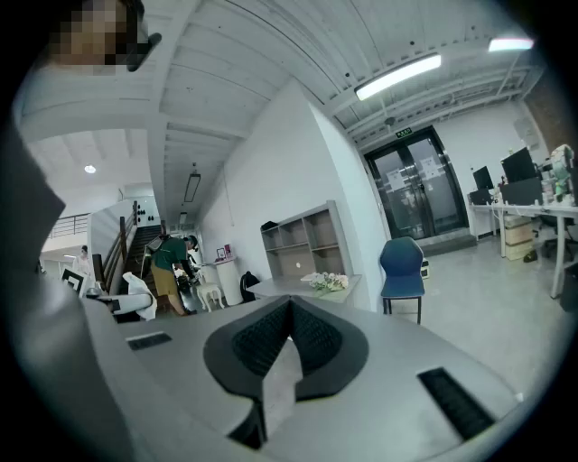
(1) Which has the larger depth value, the spot at pixel (226, 190) or the spot at pixel (241, 223)?
Solution: The spot at pixel (226, 190).
(2) Between the spot at pixel (262, 109) and the spot at pixel (303, 113), which is nearer the lens?
Solution: The spot at pixel (303, 113).
(3) Calculate the distance from the spot at pixel (344, 260) to the spot at pixel (226, 190). Give it in feet.
Solution: Around 7.7ft.
(4) How much distance separates the camera from the spot at pixel (297, 256) (feet)?
Solution: Around 4.5ft.
